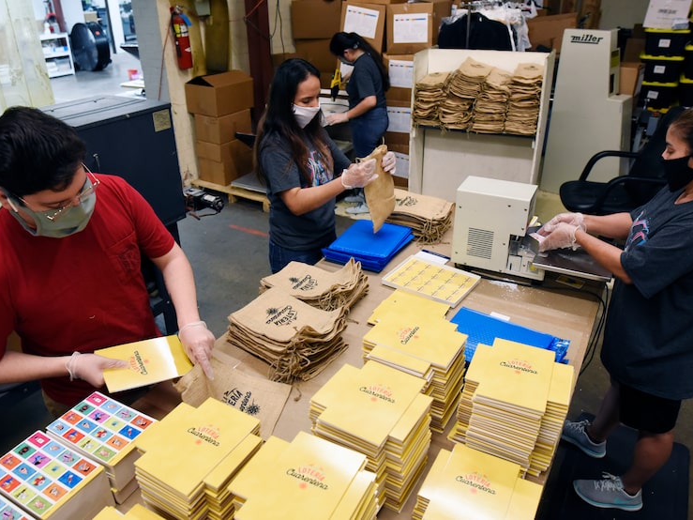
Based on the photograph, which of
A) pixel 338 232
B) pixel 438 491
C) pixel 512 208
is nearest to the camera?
pixel 438 491

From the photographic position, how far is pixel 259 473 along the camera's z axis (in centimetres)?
109

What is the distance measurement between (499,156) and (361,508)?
3369 millimetres

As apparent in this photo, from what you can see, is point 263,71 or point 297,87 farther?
point 263,71

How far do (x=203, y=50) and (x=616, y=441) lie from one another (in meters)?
4.69

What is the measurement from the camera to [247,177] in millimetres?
5176

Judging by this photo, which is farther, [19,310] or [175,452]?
[19,310]

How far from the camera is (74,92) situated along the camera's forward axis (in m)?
8.89

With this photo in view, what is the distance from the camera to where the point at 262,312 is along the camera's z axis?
1778 mm

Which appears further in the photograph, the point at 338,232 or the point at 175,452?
the point at 338,232

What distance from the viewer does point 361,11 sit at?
15.7ft

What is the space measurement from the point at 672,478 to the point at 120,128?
119 inches

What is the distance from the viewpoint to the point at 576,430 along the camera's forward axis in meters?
2.41

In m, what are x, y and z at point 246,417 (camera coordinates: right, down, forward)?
(-0.24, 0.37, 1.25)

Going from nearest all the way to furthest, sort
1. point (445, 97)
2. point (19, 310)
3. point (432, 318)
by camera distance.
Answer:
point (19, 310), point (432, 318), point (445, 97)

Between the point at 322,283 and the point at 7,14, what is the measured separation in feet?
11.2

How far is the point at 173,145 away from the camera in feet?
9.79

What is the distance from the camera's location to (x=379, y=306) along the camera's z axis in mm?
1894

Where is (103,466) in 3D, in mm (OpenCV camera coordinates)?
(-540, 458, 1173)

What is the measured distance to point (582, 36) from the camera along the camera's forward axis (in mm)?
4555

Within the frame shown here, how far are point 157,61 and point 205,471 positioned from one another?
177 inches

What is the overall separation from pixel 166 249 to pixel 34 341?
0.46m

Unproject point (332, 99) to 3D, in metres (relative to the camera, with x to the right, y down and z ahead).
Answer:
(-0.14, -1.53, 5.07)
